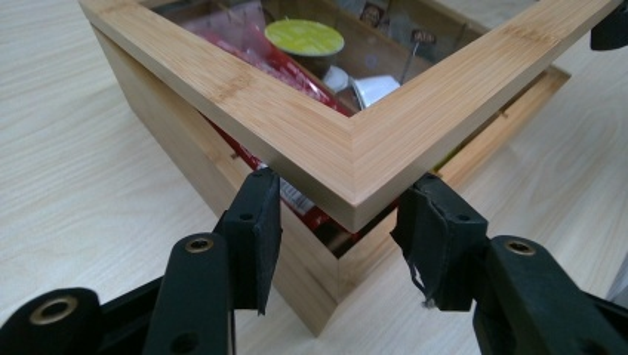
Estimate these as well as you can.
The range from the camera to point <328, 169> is 9cm.
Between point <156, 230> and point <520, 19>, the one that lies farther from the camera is point <156, 230>.
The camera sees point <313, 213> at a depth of 15cm.
